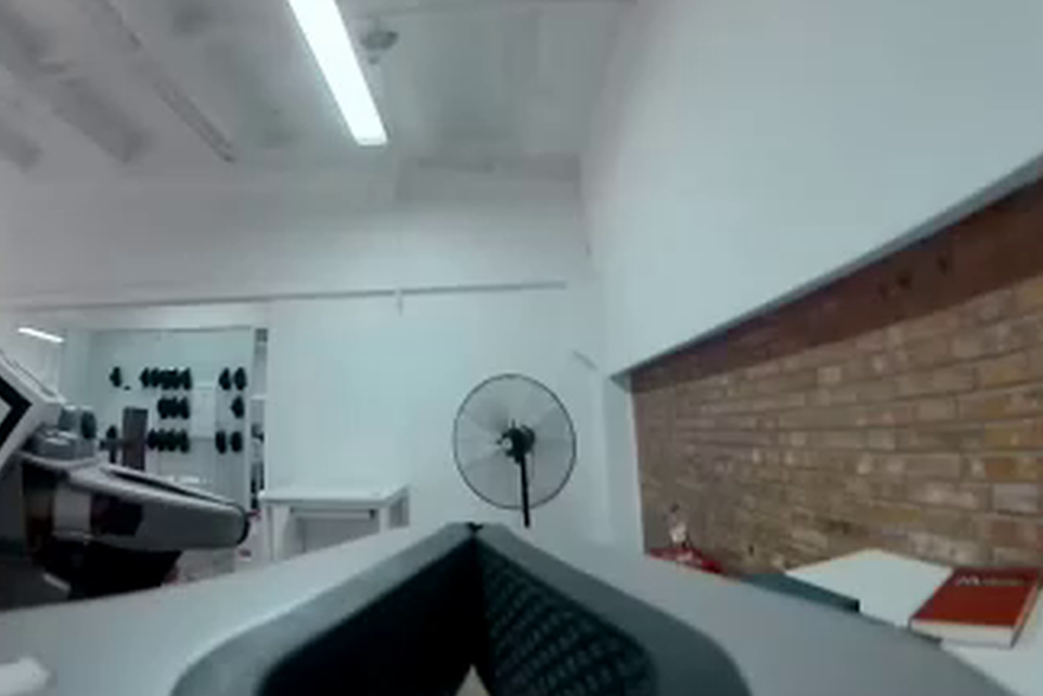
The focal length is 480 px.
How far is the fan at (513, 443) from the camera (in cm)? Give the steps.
Real size ≈ 76.8 cm
Edges: (482, 498), (546, 386)
Size in pixels = √((546 - 482)² + (498 - 386)²) = 129 px
Depth = focal length · real size / size in pixels = 480 · 76.8 / 129 = 285.8 cm
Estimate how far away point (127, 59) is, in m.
2.60
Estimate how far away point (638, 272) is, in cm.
245.9
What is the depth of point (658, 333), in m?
2.21
